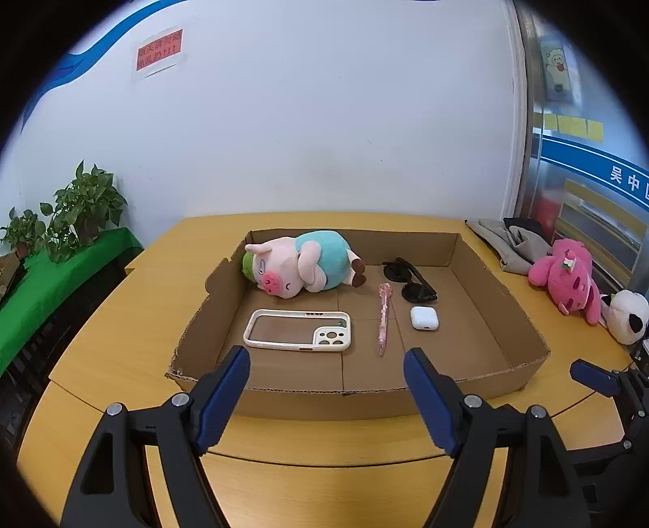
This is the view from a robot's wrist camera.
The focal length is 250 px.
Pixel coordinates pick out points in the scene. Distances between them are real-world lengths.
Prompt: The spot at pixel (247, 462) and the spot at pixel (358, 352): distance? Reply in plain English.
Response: It's about 8.0 in.

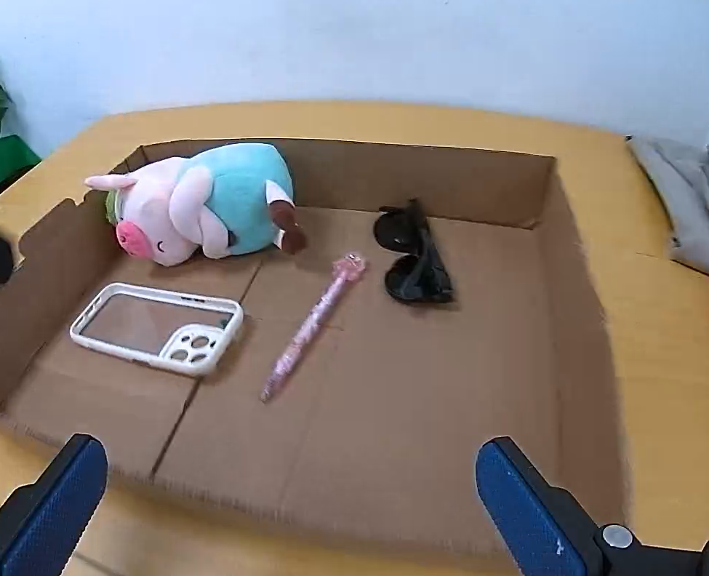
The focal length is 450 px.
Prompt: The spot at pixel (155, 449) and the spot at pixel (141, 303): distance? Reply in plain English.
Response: It's about 6.0 in.

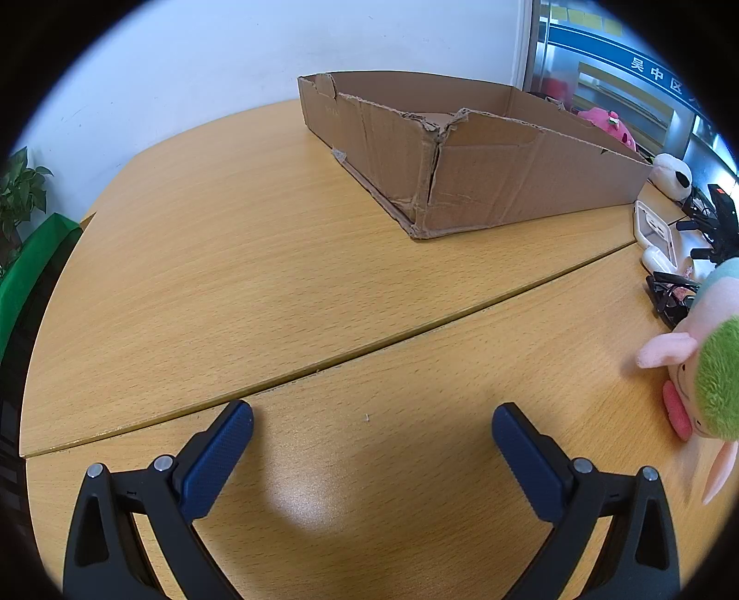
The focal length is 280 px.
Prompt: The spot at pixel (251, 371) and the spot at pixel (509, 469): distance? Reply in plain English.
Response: It's about 5.0 in.

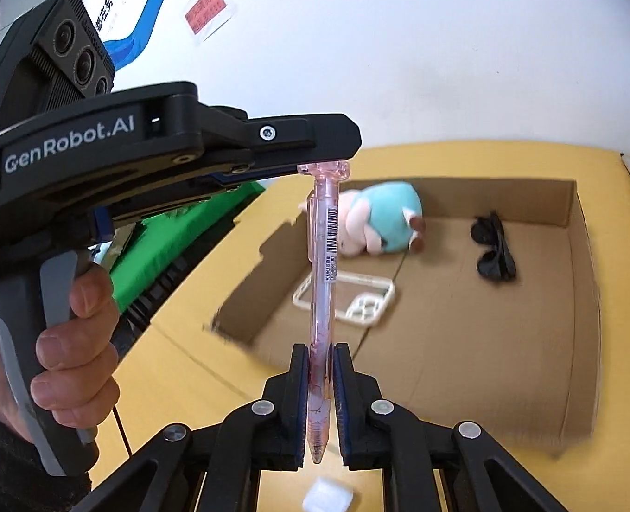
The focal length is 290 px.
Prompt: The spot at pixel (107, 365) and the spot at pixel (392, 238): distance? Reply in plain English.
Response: It's about 14.9 in.

